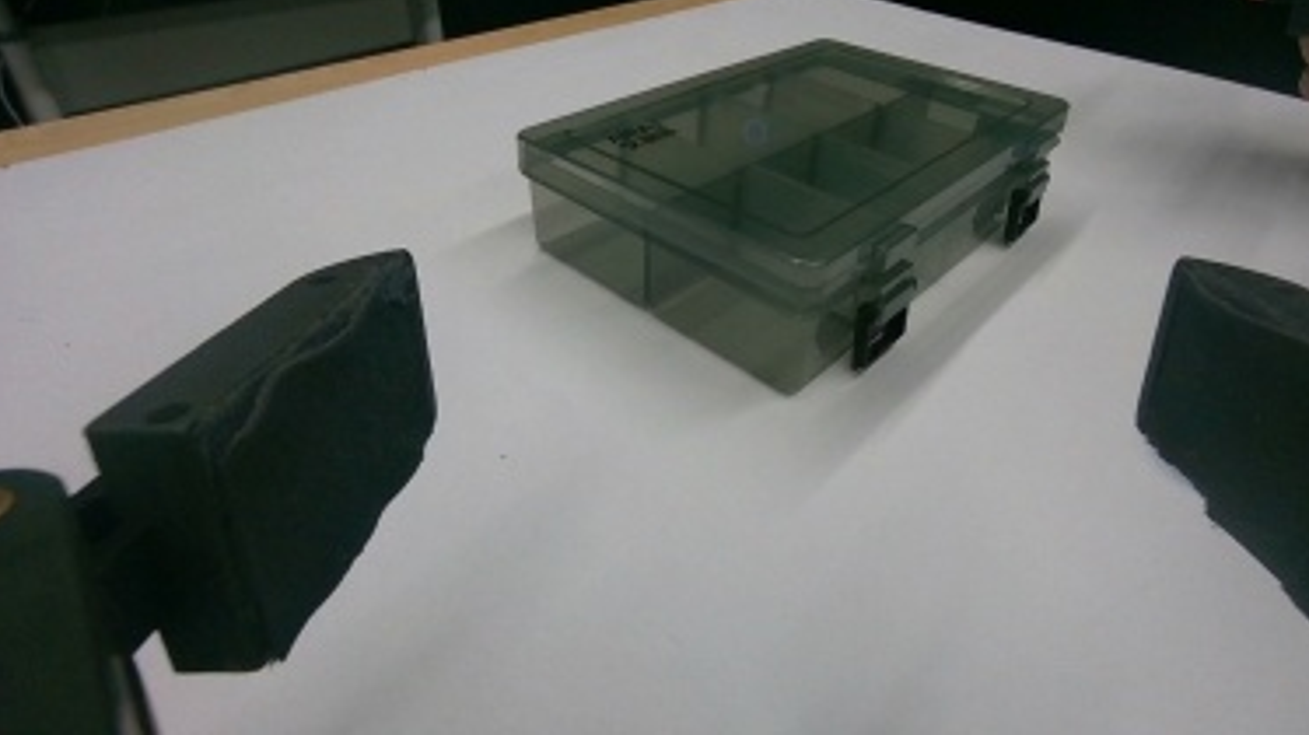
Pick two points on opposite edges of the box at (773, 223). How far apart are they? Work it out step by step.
True size ≈ 19.8 cm
Opposite edges: (594, 279), (1056, 137)
Apparent size = √((1056 - 594)² + (279 - 137)²) = 483 px
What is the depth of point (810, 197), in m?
0.248
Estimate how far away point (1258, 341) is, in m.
0.074
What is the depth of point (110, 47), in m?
1.405
